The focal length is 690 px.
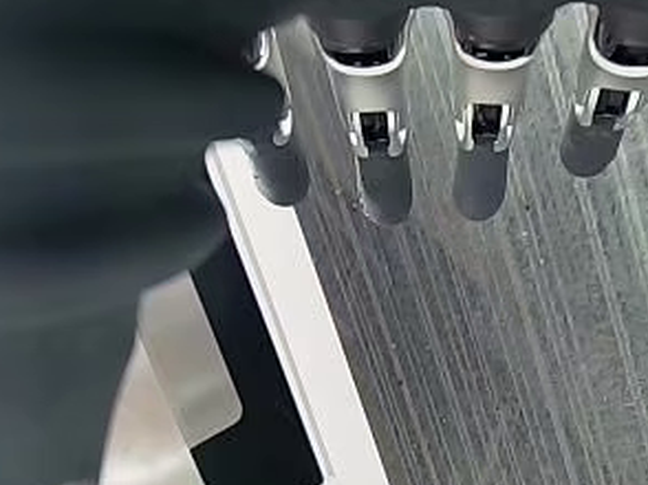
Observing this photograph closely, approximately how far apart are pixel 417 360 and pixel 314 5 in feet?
2.684

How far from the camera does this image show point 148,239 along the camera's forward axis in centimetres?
6.3

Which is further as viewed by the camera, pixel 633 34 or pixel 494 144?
pixel 494 144

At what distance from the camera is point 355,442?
3.145 ft

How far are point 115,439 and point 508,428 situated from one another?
453 mm

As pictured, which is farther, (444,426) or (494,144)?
(444,426)

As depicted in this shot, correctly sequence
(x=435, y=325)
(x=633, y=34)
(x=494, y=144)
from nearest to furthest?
(x=633, y=34) < (x=494, y=144) < (x=435, y=325)

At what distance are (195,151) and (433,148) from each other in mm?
724

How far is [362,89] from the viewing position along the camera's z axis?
13.3cm

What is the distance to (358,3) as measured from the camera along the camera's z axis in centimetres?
8.6

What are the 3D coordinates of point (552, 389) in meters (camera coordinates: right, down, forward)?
(0.258, 0.167, 0.743)

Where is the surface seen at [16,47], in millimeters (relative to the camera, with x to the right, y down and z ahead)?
(-21, -13, 53)

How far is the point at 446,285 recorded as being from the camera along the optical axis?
2.649 ft

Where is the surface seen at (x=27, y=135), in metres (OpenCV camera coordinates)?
(-0.021, -0.007, 0.054)

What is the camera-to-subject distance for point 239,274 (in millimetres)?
898

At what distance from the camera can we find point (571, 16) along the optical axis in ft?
2.051

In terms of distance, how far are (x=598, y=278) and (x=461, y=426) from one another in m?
0.286

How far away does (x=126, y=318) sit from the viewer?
0.065m

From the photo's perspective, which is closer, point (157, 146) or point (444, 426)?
point (157, 146)

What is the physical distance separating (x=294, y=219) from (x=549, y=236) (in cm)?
39.4

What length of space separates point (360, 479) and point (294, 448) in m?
0.120

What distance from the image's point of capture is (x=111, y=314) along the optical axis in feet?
0.208

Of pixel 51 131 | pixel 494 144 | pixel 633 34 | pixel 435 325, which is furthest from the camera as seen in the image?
pixel 435 325
